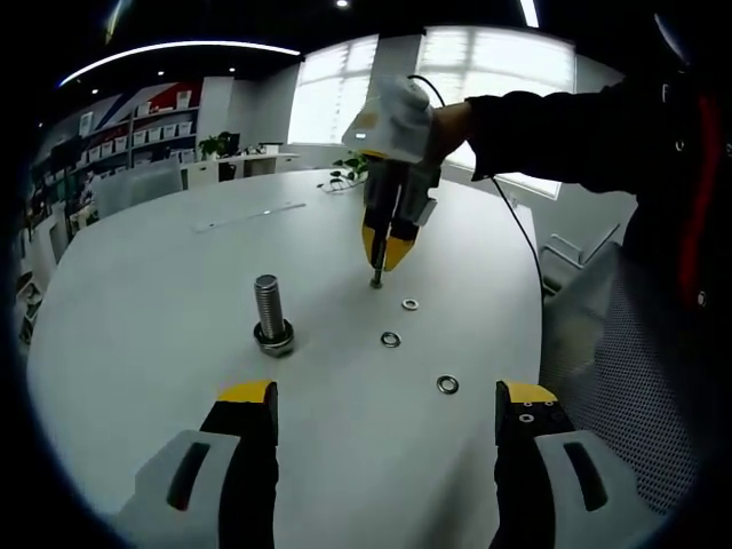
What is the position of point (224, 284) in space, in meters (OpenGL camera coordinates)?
(-0.193, -0.006, -0.261)

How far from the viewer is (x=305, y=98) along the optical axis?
10.492 feet

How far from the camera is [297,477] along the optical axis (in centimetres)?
10.6

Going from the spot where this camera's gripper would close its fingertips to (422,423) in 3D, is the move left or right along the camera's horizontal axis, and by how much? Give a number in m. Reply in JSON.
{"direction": "right", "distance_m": 0.030}

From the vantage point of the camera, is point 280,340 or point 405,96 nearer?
point 405,96

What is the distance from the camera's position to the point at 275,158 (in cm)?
309.8

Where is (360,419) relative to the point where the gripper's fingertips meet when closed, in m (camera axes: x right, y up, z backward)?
(-0.016, -0.042, -0.037)

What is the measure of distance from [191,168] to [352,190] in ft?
8.543

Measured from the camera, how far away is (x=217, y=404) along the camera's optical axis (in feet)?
0.248

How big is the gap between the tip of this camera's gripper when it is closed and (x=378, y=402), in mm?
63

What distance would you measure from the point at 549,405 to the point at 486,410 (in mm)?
111

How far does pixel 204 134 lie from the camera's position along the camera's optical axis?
350.2 centimetres

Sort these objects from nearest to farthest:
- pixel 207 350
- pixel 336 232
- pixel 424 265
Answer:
pixel 207 350
pixel 424 265
pixel 336 232

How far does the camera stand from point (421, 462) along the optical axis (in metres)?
0.126

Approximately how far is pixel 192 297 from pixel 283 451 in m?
0.211

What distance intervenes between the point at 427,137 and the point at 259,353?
24.0cm

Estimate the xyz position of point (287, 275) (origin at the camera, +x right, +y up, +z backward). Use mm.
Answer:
(-118, 6, -301)

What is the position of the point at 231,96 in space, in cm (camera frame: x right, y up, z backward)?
(-331.7, 414.0, -351.5)

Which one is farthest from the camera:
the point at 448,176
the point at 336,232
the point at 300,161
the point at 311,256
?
the point at 300,161

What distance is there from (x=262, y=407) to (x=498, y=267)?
0.457m

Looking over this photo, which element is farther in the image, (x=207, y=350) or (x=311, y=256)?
(x=311, y=256)

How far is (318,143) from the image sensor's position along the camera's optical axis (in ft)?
11.073

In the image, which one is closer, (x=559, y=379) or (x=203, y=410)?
(x=203, y=410)

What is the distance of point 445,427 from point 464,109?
0.308 meters

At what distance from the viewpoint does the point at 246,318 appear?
0.220m

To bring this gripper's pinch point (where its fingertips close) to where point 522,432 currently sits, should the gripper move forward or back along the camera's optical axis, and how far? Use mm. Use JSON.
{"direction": "back", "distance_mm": 54}

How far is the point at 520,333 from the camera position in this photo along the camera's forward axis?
261 mm
